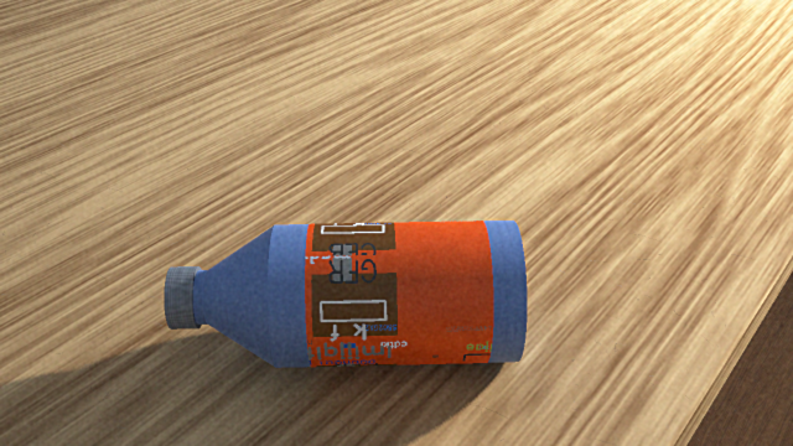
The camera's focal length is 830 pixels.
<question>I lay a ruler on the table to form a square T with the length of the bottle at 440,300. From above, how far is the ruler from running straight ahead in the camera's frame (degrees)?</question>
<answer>2 deg</answer>
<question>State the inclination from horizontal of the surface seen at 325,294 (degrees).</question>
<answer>51 deg</answer>
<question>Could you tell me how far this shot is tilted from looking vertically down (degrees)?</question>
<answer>56 deg</answer>
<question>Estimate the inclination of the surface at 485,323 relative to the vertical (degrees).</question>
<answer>14 deg</answer>
